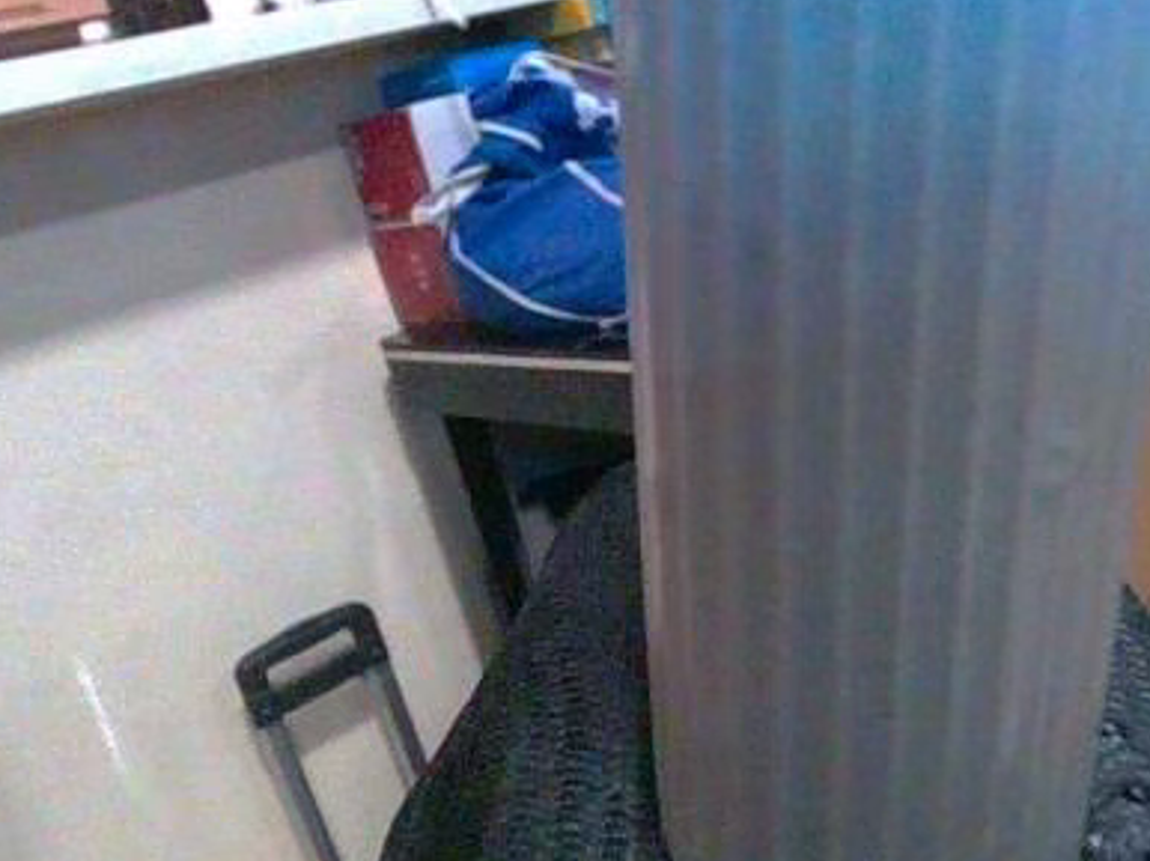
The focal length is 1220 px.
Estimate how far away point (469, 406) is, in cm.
112.6
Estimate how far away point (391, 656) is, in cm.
123.6
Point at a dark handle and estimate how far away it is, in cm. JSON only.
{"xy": [269, 701], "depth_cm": 115.7}
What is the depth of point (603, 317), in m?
1.009
